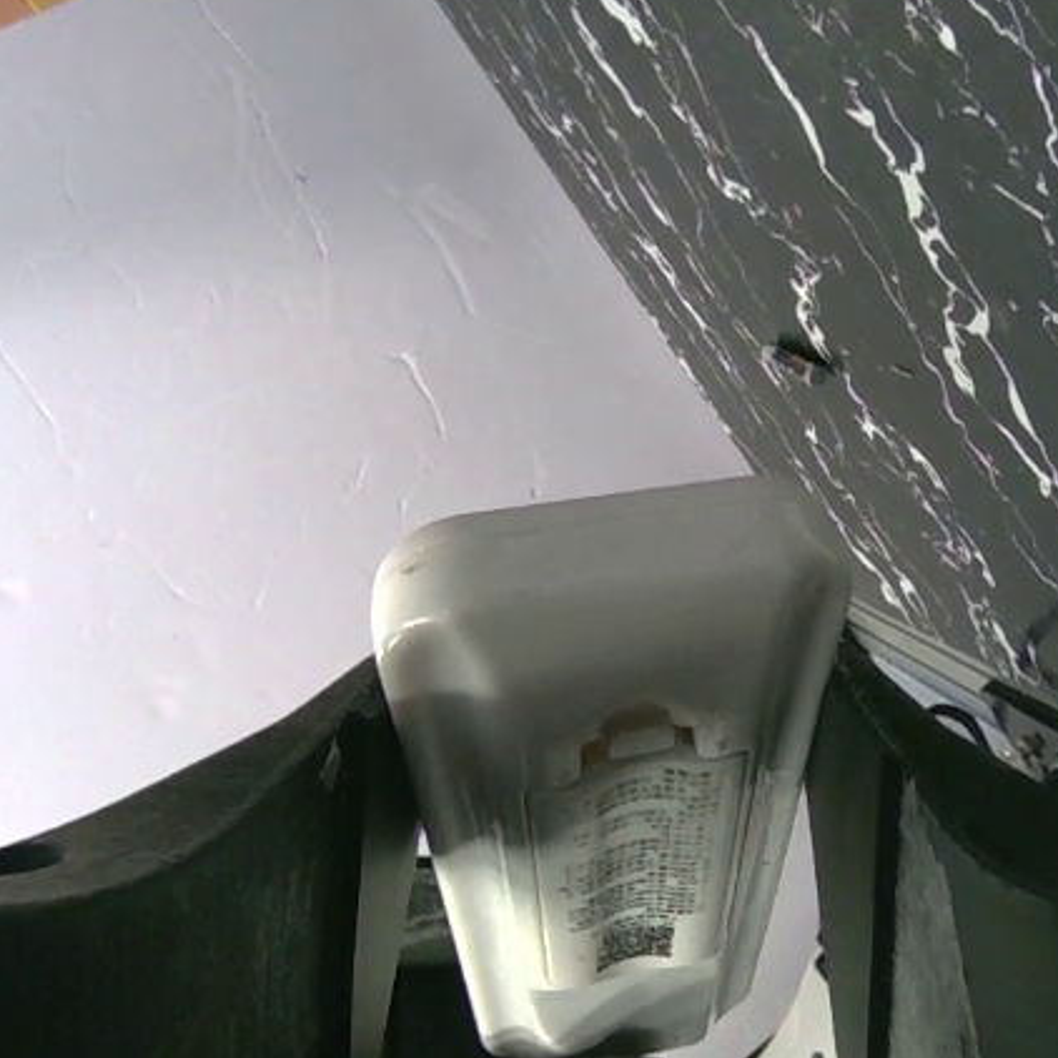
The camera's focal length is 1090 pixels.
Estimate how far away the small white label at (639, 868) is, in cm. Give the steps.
Physical size: about 2.4 cm
Edges: (540, 880), (732, 857)
Size in the image = sqrt((732 - 540)^2 + (880 - 857)^2) = 193 px
Depth = focal length * physical size / size in the image = 1090 * 2.4 / 193 = 13.6 cm
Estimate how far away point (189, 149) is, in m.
0.631
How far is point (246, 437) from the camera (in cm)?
66.7
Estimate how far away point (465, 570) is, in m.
0.105
